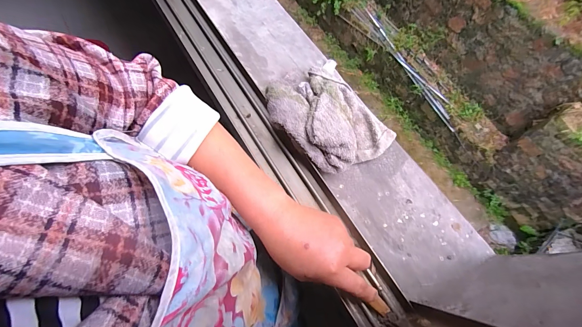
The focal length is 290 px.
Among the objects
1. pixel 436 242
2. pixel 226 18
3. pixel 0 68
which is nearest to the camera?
pixel 0 68

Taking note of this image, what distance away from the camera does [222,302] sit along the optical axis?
0.798 feet

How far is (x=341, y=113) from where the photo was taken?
42.3cm

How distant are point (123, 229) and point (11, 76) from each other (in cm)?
11.6

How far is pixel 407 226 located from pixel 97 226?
1.204 ft

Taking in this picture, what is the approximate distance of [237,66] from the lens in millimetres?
495

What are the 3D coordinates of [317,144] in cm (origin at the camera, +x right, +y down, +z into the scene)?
(3.6, -2.6, 38.9)

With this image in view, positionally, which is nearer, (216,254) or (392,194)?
(216,254)

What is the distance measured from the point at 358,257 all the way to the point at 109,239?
0.25 metres

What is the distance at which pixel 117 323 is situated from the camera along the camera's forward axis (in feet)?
0.56

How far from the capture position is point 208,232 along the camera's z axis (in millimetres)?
223

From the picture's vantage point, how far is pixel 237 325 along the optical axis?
0.25 m

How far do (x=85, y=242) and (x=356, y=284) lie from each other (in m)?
0.25

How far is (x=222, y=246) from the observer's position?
0.25 metres

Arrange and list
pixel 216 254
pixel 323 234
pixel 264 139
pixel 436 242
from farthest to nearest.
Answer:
pixel 264 139, pixel 436 242, pixel 323 234, pixel 216 254

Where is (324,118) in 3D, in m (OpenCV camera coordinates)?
(0.048, -0.064, 0.412)

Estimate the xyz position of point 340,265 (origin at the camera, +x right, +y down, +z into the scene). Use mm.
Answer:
(51, 106, 301)

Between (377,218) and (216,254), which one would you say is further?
(377,218)

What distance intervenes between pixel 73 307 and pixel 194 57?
46.0 cm

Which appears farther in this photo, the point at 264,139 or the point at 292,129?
the point at 264,139

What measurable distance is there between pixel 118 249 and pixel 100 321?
4.1cm

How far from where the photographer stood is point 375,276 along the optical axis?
1.214 ft

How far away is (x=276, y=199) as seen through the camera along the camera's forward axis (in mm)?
328
